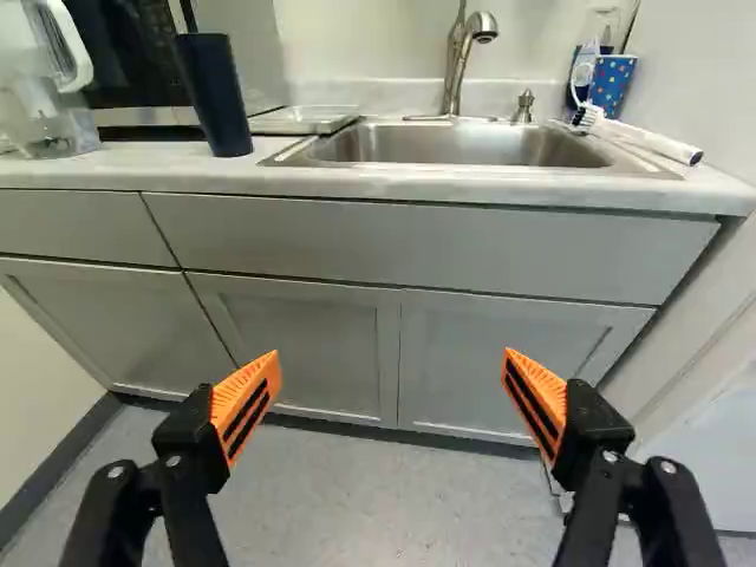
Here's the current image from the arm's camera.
how wide would u say the dark cup at [203, 53] is
[a] 4.2 in
[b] 2.8 in
-> [b] 2.8 in
Looking at this photo, what's the depth of the microwave?
[a] 87.8 in
[b] 20.3 in
[c] 42.3 in
-> [b] 20.3 in
Determine the distance from the white brush at [588, 118] to the microwave at [137, 89].
[a] 34.2 in
[b] 9.9 in
[c] 14.9 in
[d] 22.6 in
-> [a] 34.2 in
which is deeper the blue patterned cup at [612, 71] or the dark cup at [203, 53]
[a] the blue patterned cup
[b] the dark cup
-> [a] the blue patterned cup
